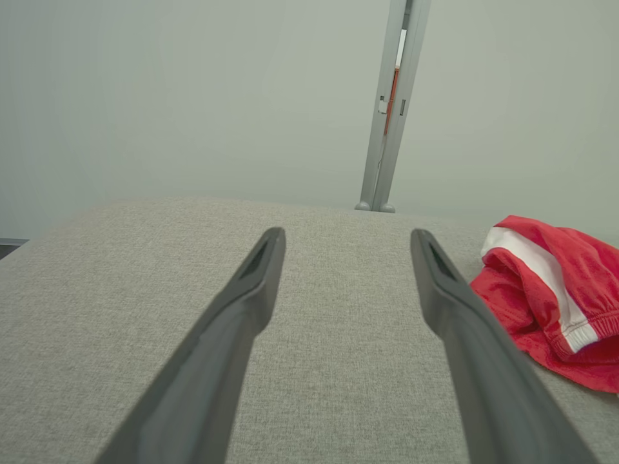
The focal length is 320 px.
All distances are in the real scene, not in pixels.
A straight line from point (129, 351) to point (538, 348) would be 31.2 centimeters long.
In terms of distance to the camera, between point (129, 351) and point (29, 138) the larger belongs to point (29, 138).
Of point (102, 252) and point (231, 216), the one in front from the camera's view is point (102, 252).
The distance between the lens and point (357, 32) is 61.5 centimeters.
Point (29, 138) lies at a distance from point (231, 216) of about 65.0 centimeters.
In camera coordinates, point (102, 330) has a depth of 25.3 centimeters.
